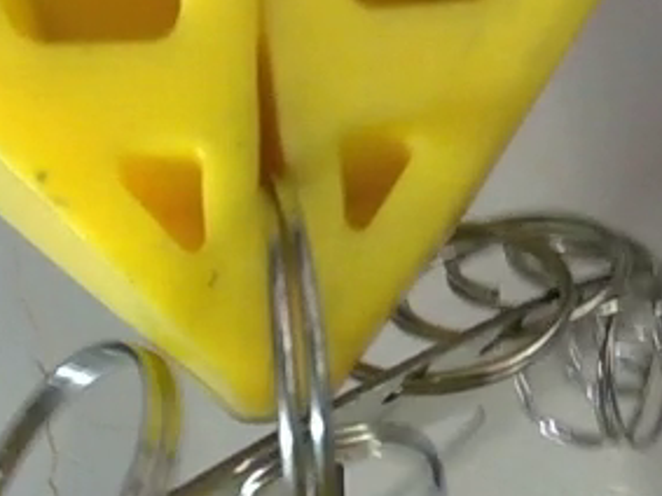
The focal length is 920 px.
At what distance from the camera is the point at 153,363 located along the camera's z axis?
0.263 metres

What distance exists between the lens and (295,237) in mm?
55

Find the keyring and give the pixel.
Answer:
(300, 356)

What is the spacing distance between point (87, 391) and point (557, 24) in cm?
22.1

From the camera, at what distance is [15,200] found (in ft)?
0.189

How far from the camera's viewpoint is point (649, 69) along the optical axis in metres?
0.355

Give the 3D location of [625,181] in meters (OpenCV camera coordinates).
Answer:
(0.104, -0.023, 0.327)

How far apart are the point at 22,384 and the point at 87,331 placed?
24 millimetres

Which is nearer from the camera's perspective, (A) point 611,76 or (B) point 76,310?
(B) point 76,310

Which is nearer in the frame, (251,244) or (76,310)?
(251,244)

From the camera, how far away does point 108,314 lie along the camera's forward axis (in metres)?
0.268

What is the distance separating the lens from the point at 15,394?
0.828 feet

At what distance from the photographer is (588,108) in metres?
0.340

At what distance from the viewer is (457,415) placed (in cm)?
27.3

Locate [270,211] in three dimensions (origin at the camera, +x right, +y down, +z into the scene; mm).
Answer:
(-4, -2, 56)

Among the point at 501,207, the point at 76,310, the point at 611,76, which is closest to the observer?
the point at 76,310

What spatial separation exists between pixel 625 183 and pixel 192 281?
295 mm
